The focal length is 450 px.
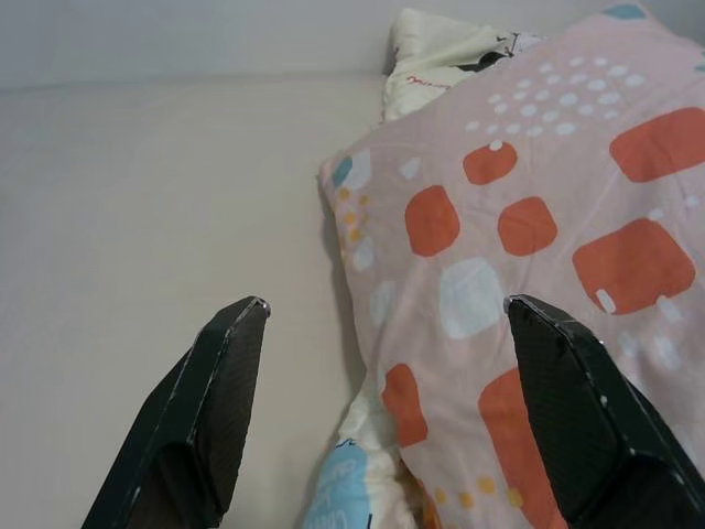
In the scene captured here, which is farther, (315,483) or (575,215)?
(315,483)

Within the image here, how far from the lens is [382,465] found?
1.113 feet

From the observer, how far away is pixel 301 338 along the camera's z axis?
46.4 cm

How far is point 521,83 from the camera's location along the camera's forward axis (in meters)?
0.410

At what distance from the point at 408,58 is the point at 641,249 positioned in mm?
675

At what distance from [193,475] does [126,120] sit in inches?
33.32

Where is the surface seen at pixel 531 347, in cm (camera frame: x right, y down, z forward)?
(3.9, 1.9, 10.0)

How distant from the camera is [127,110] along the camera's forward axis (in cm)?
79.1

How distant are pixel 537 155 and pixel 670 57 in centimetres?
13.5

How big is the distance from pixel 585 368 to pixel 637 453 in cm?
1.6

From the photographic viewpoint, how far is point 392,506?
319mm

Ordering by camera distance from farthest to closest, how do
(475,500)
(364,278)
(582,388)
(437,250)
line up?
1. (364,278)
2. (437,250)
3. (475,500)
4. (582,388)

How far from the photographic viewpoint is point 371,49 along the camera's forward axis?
34.45 inches

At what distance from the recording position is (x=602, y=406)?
7.3cm

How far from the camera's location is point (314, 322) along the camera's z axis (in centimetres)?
48.0

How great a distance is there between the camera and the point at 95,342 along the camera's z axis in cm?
42.9

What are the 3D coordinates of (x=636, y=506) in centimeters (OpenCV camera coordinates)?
(4.2, 3.7, 6.8)

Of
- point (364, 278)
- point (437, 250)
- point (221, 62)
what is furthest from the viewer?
point (221, 62)

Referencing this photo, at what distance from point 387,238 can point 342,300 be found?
0.118 meters

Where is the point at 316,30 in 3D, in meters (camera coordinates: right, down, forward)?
(-0.075, -0.434, 0.832)

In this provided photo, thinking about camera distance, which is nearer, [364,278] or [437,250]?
[437,250]

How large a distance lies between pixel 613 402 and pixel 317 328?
41.3 cm
